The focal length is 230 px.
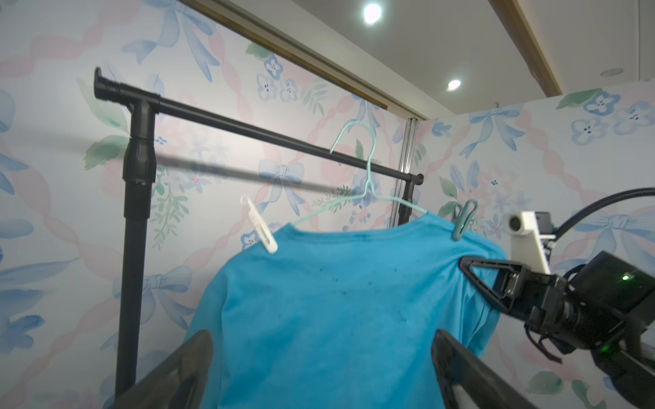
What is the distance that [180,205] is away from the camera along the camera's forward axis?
52.6 centimetres

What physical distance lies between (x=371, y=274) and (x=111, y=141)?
531 millimetres

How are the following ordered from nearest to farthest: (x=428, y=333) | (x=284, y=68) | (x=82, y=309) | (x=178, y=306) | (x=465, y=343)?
(x=428, y=333)
(x=465, y=343)
(x=82, y=309)
(x=178, y=306)
(x=284, y=68)

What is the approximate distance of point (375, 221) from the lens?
91.7cm

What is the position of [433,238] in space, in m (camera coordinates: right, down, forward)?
(0.150, 0.038, 0.309)

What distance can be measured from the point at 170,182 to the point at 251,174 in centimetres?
18.5

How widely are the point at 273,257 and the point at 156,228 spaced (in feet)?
1.215

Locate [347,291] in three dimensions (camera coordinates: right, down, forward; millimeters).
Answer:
(32, 103, 301)

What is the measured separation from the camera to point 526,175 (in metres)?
0.645

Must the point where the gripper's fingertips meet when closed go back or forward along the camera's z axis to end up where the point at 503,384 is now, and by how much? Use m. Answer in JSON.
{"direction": "back", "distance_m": 0.031}

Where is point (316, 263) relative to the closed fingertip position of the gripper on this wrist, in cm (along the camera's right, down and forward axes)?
(-0.9, 1.7, 20.0)

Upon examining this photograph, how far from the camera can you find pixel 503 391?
0.062m

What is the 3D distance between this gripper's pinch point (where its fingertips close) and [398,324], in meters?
0.251

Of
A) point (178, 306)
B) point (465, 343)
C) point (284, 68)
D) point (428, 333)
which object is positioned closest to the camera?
point (428, 333)

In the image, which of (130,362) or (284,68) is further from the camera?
(284,68)

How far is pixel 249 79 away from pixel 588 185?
0.863 meters

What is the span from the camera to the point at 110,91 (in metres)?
0.255

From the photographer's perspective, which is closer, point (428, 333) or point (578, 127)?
point (428, 333)

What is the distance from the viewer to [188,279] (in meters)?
0.554

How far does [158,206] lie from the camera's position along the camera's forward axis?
1.644 ft

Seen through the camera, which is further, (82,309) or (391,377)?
(82,309)

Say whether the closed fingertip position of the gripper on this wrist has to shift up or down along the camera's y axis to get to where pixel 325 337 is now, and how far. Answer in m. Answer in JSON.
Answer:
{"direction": "down", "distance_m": 0.116}

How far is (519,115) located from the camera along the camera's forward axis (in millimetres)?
670

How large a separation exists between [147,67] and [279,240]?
1.484 ft

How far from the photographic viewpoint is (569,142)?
0.582 meters

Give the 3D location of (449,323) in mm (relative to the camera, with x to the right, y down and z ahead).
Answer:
(172, 146, 310)

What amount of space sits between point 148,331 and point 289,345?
0.407 m
